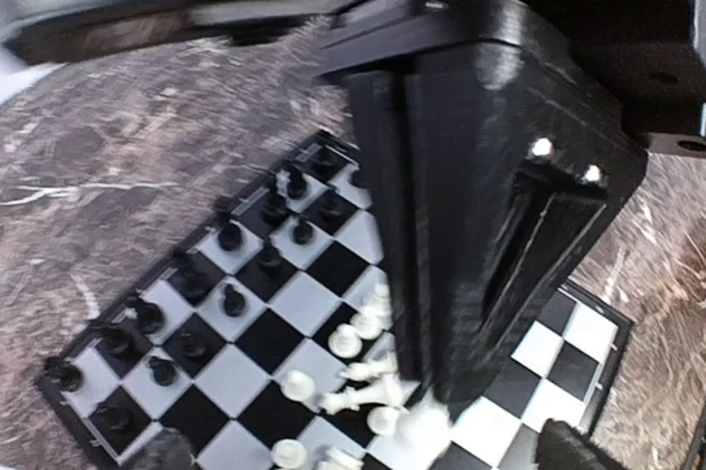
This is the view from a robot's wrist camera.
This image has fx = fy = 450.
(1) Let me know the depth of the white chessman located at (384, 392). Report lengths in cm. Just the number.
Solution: 21.7
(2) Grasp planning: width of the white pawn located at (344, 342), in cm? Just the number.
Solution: 1.7
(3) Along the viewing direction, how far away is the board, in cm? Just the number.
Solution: 22.0
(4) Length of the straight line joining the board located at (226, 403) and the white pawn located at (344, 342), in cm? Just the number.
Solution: 7.4
